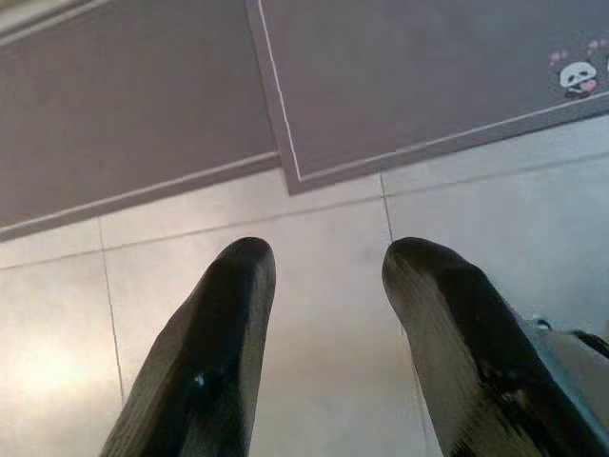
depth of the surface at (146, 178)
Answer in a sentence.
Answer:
Looking through the camera, the surface at (146, 178) is about 77.1cm away.
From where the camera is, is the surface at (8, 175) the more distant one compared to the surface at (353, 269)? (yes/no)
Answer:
yes
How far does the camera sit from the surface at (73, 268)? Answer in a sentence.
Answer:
The estimated depth of the surface at (73, 268) from the camera is 81.7cm.
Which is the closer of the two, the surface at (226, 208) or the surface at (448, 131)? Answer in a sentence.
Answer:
Weighing the surface at (226, 208) against the surface at (448, 131) for camera distance, the nearer is the surface at (448, 131).
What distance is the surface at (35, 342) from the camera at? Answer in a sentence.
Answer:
From the viewpoint of this photo, the surface at (35, 342) is 84.2cm away.
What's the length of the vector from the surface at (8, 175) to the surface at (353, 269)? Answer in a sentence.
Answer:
The distance separating the surface at (8, 175) and the surface at (353, 269) is roughly 80.8cm.
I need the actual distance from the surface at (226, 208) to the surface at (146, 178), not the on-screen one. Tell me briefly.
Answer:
Straight-line distance, the surface at (226, 208) to the surface at (146, 178): 19.0cm.
